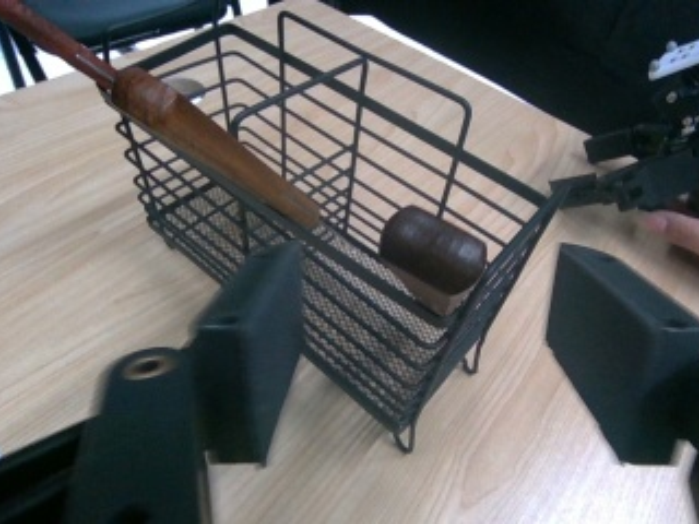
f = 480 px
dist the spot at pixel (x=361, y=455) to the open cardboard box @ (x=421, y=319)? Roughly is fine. I can't answer that: there isn't an open cardboard box in the photo.
Report the depth value at the spot at pixel (x=357, y=490). Roughly is fine. 9 inches
Check whether the distance from the camera to the brown wooden handle @ (x=431, y=252) exceeds 5 inches. Yes or no? yes
